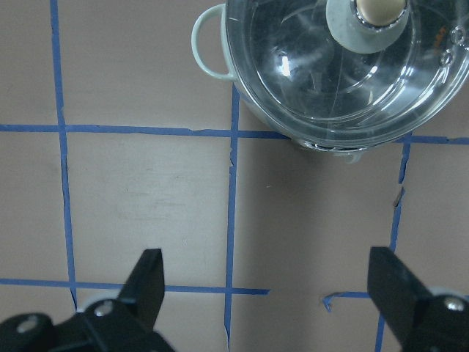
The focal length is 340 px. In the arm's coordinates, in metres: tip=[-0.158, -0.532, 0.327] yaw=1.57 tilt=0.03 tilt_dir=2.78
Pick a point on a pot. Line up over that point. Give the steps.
Pot: at (342, 76)
Going straight down, the gripper lands at: (251, 162)
Gap right in the picture ≈ 0.107 m
Gap up in the picture ≈ 0.107 m
Picture right, in the arm's axes = (cos(yaw), sin(yaw)) = (cos(1.57), sin(1.57)) = (0.001, 1.000)
Picture up, in the arm's axes = (-sin(yaw), cos(yaw)) = (-1.000, 0.001)
Move = gap right × picture right + gap up × picture up = 0.107 × (0.001, 1.000) + 0.107 × (-1.000, 0.001) = (-0.107, 0.107) m
Target = tip + move = (-0.158, -0.532) + (-0.107, 0.107) = (-0.265, -0.425) m
Length of the move = √((-0.107)² + 0.107²) = 0.151 m
Lined up before moving (within 0.02 m)? 0.151 ≥ 0.02, so no
